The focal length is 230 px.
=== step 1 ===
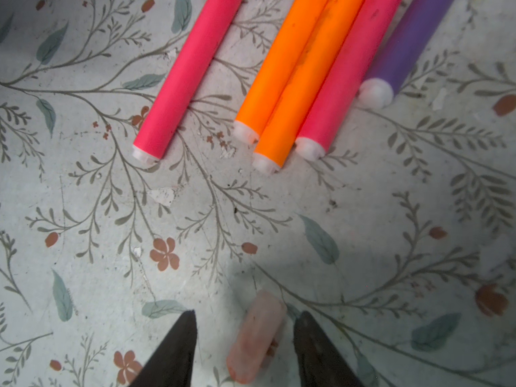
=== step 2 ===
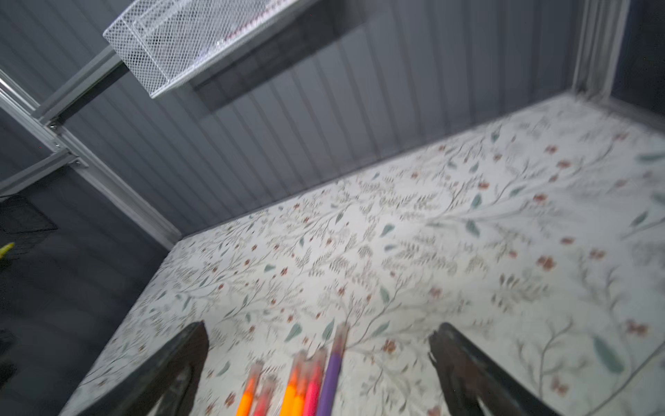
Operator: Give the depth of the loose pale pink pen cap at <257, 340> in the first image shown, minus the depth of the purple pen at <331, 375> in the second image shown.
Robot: -18.2 cm
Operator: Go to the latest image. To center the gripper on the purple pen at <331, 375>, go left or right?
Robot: right
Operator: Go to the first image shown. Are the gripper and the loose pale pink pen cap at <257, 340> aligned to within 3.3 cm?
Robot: yes
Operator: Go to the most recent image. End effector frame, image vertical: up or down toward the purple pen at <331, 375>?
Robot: down
